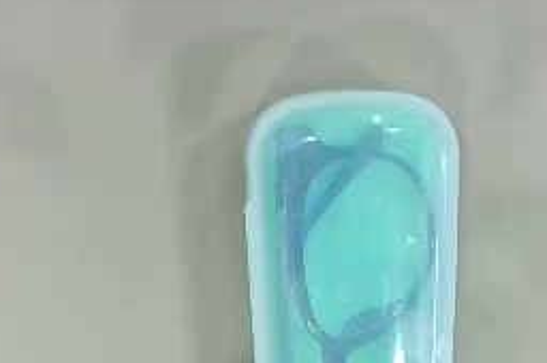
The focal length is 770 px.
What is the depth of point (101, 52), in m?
0.21
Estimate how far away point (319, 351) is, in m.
0.23
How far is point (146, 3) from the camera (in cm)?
20.8
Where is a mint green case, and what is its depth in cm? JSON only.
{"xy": [353, 169], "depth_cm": 21.4}
